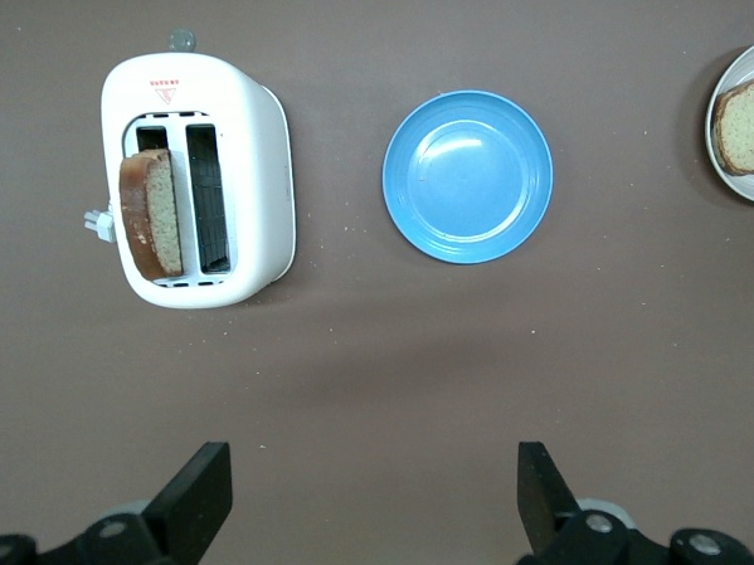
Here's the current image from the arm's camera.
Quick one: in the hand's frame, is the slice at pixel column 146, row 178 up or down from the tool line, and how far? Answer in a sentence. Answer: You'd move 11.3 cm up.
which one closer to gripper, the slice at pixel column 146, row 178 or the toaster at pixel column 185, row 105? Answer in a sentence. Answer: The slice is nearer.
